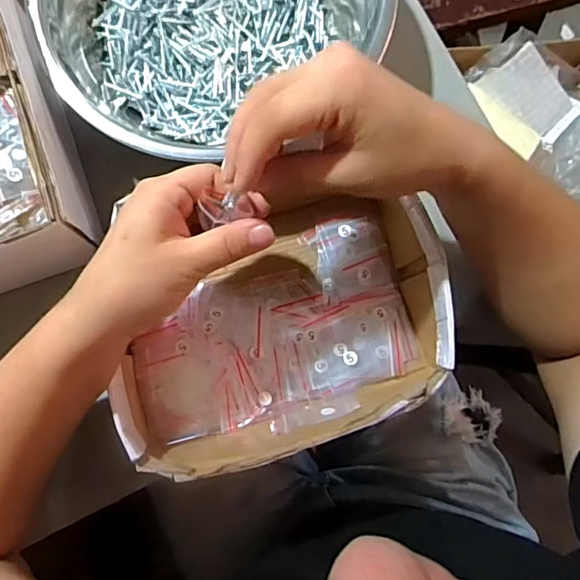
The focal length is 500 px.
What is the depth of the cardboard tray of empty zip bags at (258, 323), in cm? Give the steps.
Edges: (109, 401), (449, 278)
Actual size ~ 25.5 cm
Size in pixels = sqrt((449 - 109)**2 + (401 - 278)**2) = 362 px
Depth = focal length * actual size / size in pixels = 500 * 25.5 / 362 = 35.2 cm
